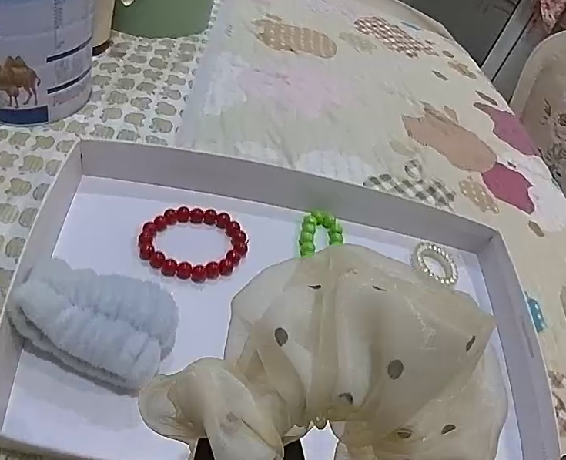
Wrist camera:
### The spot at pixel <99, 119> or the spot at pixel <145, 258>, which one's closer?
spot at pixel <145, 258>

### what depth is the spot at pixel <110, 182> at
Measure in centimeters. A rough figure will do.
33

### I want to know how far the spot at pixel <426, 24> is from the camera. Measure in centimeters. A rough figure will do.
83

### For this image, is the camera closer to the spot at pixel <380, 267> or not, when compared with the spot at pixel <374, 41>?
yes

